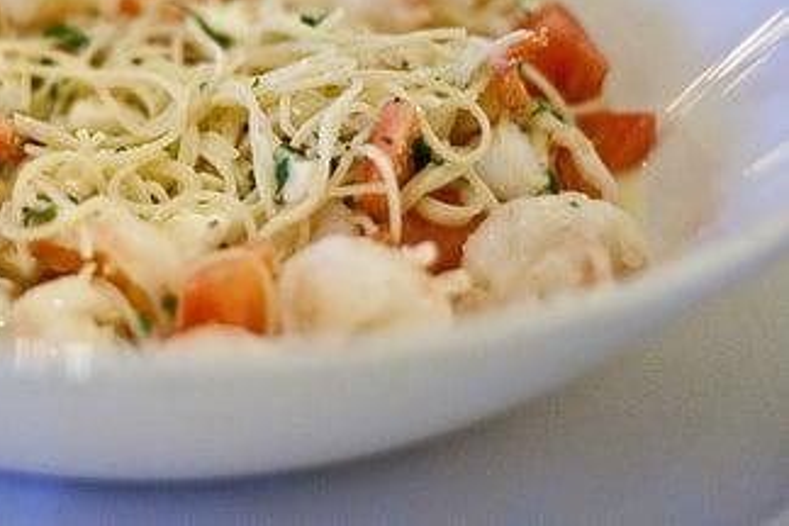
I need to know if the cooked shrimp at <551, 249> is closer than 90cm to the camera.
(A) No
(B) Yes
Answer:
B
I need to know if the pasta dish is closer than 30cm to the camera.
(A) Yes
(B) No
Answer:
B
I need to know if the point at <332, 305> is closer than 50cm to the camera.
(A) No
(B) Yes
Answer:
B
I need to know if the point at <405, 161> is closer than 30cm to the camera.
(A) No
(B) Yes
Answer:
A
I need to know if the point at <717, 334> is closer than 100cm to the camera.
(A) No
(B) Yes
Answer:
B
